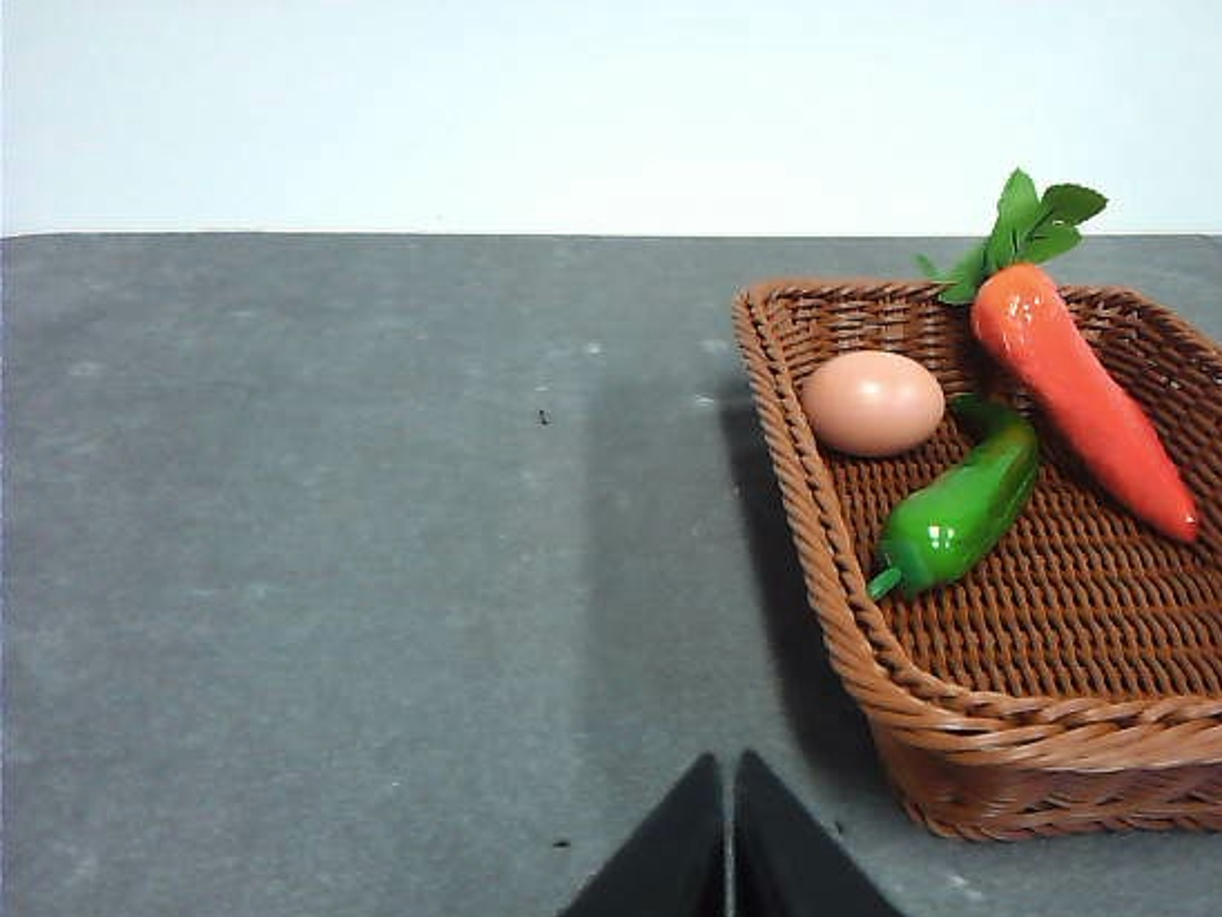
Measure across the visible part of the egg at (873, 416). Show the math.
Real span ≈ 4.3 cm
Opposite edges: (873, 351), (873, 456)
Apparent span = 456 - 351 = 105 px
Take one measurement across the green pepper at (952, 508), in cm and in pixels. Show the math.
Real span ≈ 3.3 cm
Opposite edges: (918, 490), (1001, 535)
Apparent span = √((1001 - 918)² + (535 - 490)²) = 94 px
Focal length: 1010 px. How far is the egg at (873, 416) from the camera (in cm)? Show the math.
Depth = focal length × real span / apparent span = 1010 × 4.3 / 105 = 41.4 cm
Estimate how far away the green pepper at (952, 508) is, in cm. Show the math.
Depth = focal length × real span / apparent span = 1010 × 3.3 / 94 = 35.5 cm
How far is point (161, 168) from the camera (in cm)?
62.5
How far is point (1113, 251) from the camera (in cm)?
74.6
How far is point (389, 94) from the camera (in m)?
0.63
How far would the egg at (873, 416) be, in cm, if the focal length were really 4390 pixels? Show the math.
Depth = focal length × real span / apparent span = 4390 × 4.3 / 105 = 179.8 cm
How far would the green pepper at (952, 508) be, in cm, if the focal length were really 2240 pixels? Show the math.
Depth = focal length × real span / apparent span = 2240 × 3.3 / 94 = 78.6 cm
